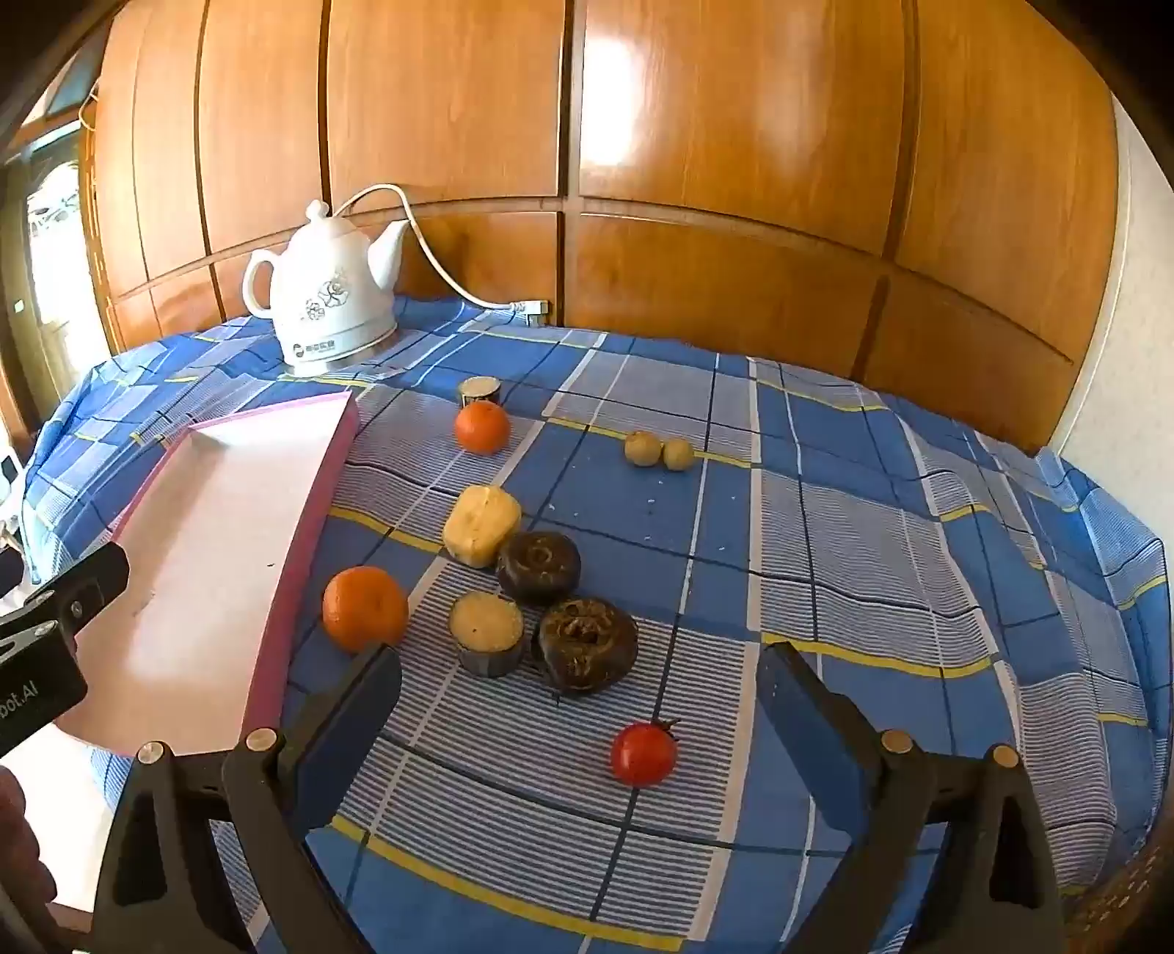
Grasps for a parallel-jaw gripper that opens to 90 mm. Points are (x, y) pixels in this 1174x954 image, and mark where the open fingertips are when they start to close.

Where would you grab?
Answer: [[444, 432], [527, 431]]

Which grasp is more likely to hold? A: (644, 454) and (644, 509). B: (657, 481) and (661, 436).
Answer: B

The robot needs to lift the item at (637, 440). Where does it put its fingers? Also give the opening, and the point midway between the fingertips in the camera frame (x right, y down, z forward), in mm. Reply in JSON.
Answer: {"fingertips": [[609, 451], [707, 461]], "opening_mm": 72, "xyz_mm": [58, -41, 318]}

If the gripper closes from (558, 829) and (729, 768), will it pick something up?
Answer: No

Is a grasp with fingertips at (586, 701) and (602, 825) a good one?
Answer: No

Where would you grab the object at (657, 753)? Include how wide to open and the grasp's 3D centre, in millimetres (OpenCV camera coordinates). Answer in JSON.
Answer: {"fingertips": [[590, 732], [691, 787]], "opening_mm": 48, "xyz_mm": [25, 99, 161]}

